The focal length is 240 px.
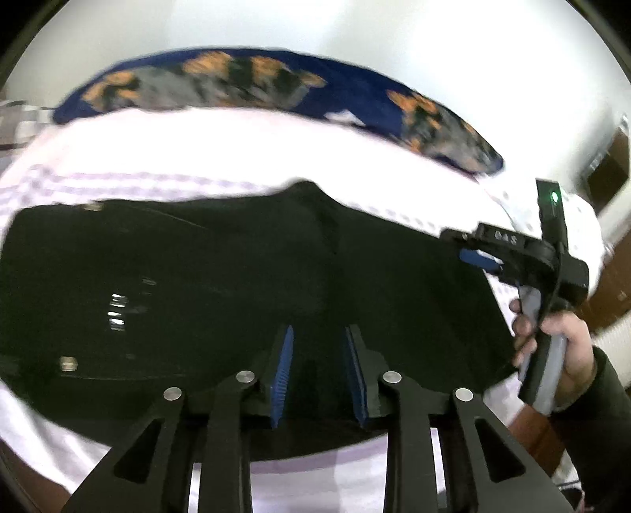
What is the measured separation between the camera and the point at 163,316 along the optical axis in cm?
13.5

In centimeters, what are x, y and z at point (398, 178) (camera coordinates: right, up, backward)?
(13.8, 14.7, -37.1)

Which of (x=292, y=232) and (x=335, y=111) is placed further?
(x=335, y=111)

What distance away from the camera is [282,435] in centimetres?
12.8

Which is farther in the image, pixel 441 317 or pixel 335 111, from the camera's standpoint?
pixel 335 111

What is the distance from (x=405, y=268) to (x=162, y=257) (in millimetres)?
219

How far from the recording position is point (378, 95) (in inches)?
14.18

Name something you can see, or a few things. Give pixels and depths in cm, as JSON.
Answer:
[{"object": "pink-and-lilac checked bedsheet", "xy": [205, 153], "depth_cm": 25.5}, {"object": "black pants", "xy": [196, 292], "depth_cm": 15.1}, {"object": "bed", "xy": [236, 146], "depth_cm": 27.9}]

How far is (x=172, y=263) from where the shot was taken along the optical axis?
15.1 cm

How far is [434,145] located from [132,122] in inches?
23.58

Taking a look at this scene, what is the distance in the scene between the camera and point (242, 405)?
0.209 ft

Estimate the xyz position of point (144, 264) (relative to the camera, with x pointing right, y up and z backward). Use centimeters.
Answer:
(-12.3, 0.2, -14.4)

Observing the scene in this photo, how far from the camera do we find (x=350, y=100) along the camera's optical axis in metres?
0.359

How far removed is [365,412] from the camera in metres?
0.064

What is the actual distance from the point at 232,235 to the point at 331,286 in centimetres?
8.6

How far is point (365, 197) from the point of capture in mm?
304

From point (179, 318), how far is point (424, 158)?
22.26 inches

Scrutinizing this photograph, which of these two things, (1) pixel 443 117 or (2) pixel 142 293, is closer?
(2) pixel 142 293
